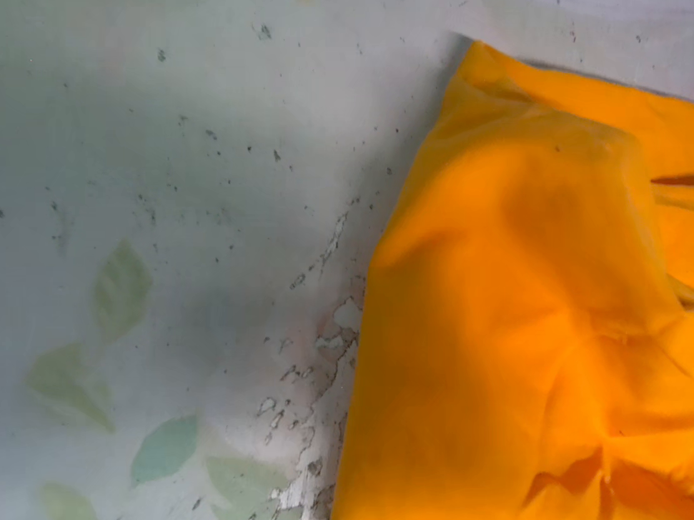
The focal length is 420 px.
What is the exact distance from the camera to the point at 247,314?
0.543 feet

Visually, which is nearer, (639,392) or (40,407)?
(639,392)

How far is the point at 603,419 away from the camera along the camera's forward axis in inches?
5.40

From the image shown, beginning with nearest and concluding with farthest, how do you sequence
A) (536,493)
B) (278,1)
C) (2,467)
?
(536,493) → (2,467) → (278,1)

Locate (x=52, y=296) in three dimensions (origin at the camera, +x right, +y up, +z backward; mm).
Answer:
(-93, -13, -158)

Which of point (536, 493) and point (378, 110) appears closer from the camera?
point (536, 493)

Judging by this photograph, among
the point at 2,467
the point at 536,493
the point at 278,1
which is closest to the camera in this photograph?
the point at 536,493

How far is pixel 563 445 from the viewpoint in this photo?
13.4 cm

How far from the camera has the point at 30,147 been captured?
16.4 centimetres

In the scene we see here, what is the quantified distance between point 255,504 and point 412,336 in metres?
0.084

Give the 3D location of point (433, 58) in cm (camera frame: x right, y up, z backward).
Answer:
(3.9, 7.9, -19.1)

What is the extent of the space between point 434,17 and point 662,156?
0.127m

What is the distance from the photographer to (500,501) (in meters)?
0.121

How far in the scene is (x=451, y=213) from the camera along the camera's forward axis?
0.148m

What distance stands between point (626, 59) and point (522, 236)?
13.9 cm

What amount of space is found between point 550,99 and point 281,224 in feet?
0.421

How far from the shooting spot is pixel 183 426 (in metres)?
0.157

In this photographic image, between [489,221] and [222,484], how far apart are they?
131 mm

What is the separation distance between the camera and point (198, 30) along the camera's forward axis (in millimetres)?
177

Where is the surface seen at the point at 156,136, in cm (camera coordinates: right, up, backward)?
(-6.3, 3.7, -17.0)

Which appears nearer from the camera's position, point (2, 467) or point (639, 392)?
point (639, 392)

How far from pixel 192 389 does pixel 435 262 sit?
0.096 metres

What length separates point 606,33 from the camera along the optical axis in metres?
0.210
